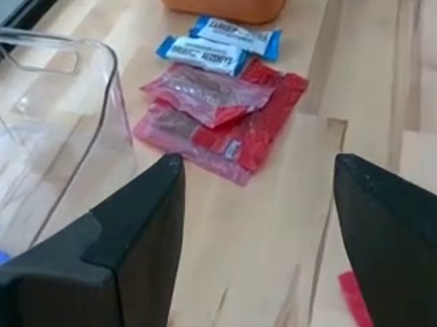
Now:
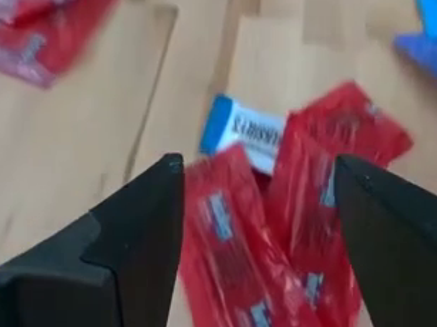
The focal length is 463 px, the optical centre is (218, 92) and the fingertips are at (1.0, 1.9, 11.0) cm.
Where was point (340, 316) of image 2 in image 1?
out of view
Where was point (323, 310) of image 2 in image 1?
out of view
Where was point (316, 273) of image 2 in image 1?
out of view
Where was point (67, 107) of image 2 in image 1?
[261, 204]
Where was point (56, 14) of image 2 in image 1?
[246, 122]
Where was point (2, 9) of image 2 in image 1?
[203, 115]
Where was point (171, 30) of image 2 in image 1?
[343, 140]
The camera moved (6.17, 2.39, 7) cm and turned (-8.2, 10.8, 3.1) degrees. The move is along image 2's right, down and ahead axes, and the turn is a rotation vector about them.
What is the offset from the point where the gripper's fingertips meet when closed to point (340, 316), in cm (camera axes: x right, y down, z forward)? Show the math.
In image 1: out of view, so can't triangulate
Depth by eye ≈ 20.8 cm
Right of the camera = (x - centre x) × depth / focal length = (340 - 218) × 20.8 / 463 = 5.5 cm
Down from the camera = (y - centre y) × depth / focal length = (316 - 92) × 20.8 / 463 = 10.1 cm
From the fingertips = (right, down, depth) - fingertips = (5.5, 10.1, 20.8) - (1.0, 1.9, 11.0) = (4.5, 8.2, 9.8) cm
Between the fingers? no
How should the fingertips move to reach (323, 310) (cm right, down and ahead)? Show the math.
In image 1: out of view, so can't triangulate
Depth by eye ≈ 20.9 cm
Right of the camera ≈ 4.8 cm
Down from the camera ≈ 10.0 cm
From the fingertips = (right, down, depth) - fingertips = (4.8, 10.0, 20.9) - (1.0, 1.9, 11.0) = (3.8, 8.1, 9.9) cm
Between the fingers? no
